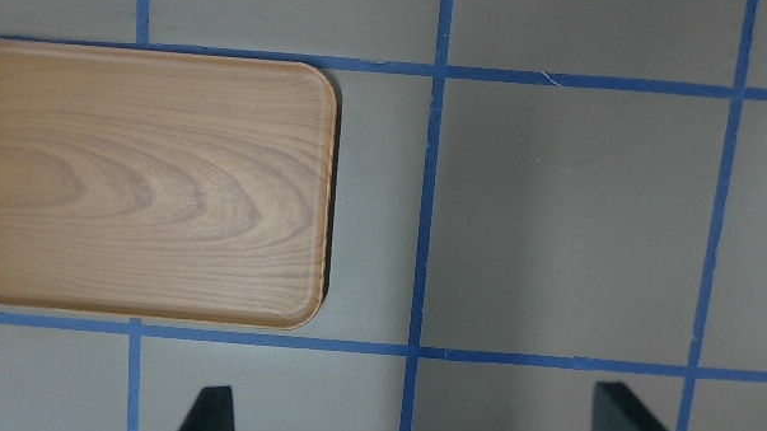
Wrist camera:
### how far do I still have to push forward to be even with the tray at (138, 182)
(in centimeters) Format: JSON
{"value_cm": 34.1}

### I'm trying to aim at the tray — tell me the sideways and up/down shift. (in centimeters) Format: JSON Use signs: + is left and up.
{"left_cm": 20.5, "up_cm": 2.4}

